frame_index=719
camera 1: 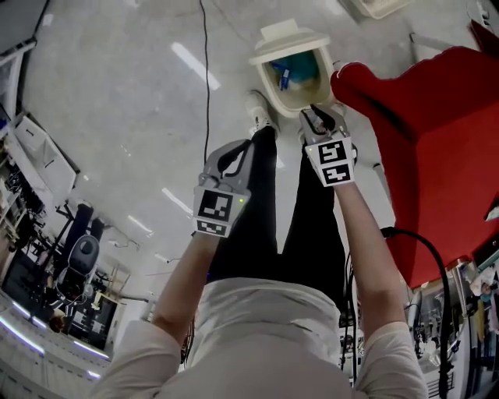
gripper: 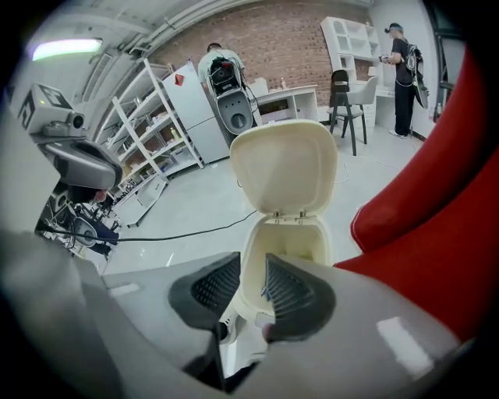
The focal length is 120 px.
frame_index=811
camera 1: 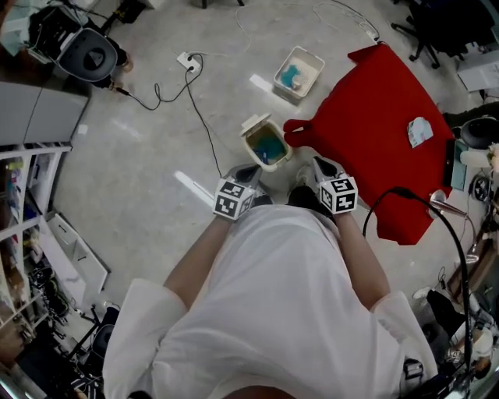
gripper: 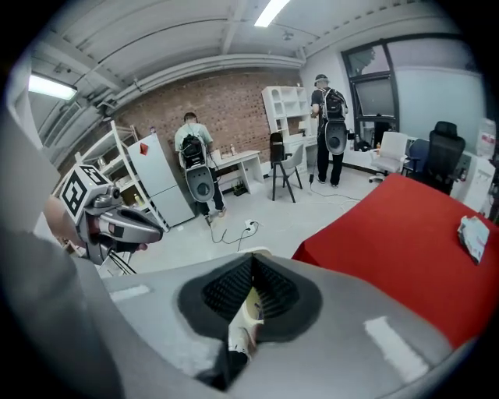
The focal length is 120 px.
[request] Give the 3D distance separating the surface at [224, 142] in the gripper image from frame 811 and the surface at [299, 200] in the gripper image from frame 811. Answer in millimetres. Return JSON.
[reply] {"estimate_mm": 1800}
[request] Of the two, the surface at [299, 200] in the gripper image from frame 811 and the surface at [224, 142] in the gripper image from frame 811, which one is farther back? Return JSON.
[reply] {"estimate": "surface at [224, 142] in the gripper image from frame 811"}
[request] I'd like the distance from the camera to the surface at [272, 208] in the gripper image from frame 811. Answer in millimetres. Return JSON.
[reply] {"estimate_mm": 1701}
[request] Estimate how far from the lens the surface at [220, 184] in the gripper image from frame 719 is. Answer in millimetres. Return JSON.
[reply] {"estimate_mm": 1362}
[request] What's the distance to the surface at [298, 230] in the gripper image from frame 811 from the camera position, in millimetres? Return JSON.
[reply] {"estimate_mm": 1226}
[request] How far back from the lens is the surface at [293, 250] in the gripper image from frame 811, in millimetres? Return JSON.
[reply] {"estimate_mm": 1031}
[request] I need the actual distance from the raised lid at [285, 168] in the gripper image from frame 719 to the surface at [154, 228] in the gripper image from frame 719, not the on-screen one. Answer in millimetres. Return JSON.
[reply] {"estimate_mm": 1644}
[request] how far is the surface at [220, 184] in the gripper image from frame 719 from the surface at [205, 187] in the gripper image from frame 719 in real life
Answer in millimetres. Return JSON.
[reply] {"estimate_mm": 234}
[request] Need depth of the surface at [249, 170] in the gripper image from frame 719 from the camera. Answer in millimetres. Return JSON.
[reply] {"estimate_mm": 226}
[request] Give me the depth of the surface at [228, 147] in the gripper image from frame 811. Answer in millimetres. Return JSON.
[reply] {"estimate_mm": 2294}
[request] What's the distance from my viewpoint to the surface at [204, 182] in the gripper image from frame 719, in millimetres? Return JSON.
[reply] {"estimate_mm": 1566}
